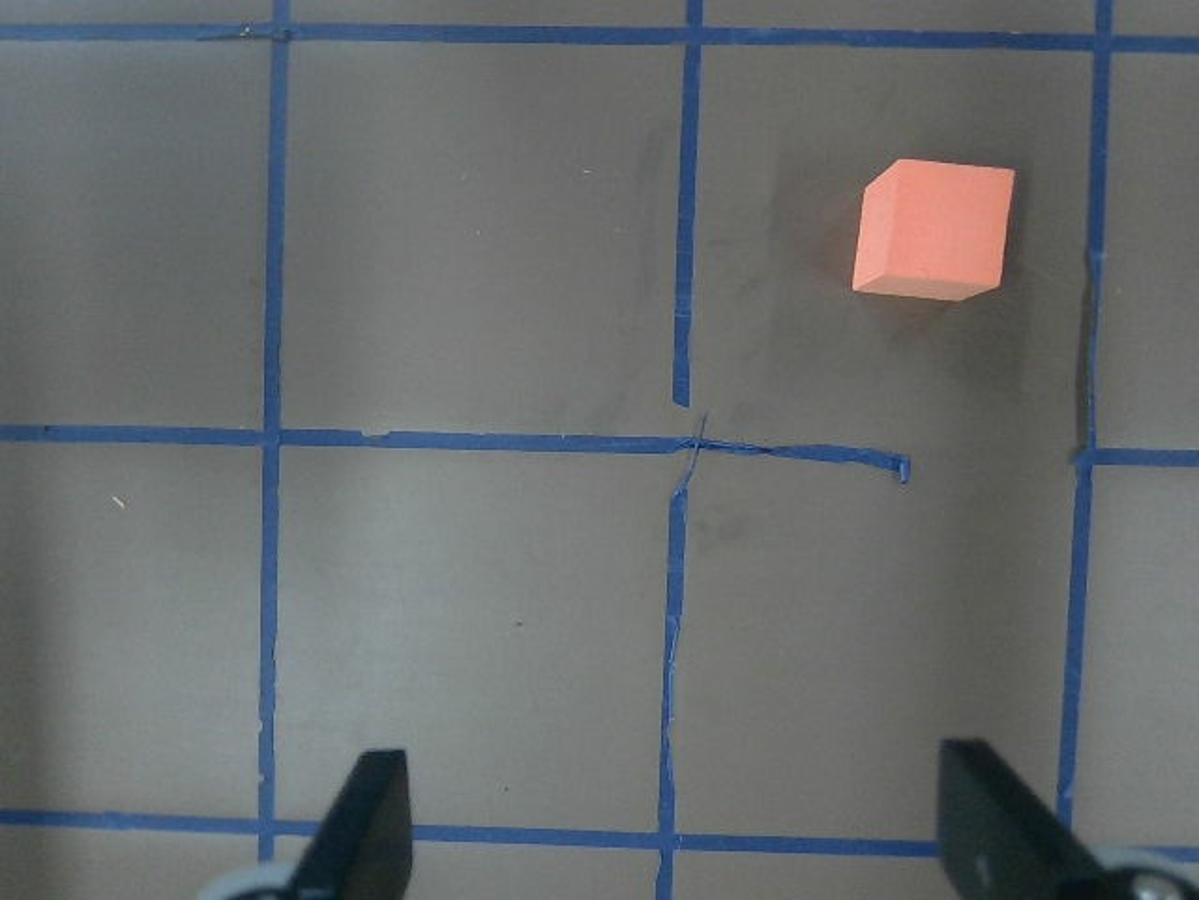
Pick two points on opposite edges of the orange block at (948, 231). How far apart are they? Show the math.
Actual size ~ 7.9 cm
Edges: (859, 221), (1006, 238)
Size in pixels = sqrt((1006 - 859)**2 + (238 - 221)**2) = 148 px
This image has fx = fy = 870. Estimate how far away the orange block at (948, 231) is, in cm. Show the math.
Depth = focal length * actual size / size in pixels = 870 * 7.9 / 148 = 46.4 cm
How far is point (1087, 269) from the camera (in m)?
0.503
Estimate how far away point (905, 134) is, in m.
0.503
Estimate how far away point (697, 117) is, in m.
0.505
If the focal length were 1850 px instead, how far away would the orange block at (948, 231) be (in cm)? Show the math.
Depth = focal length * actual size / size in pixels = 1850 * 7.9 / 148 = 98.8 cm
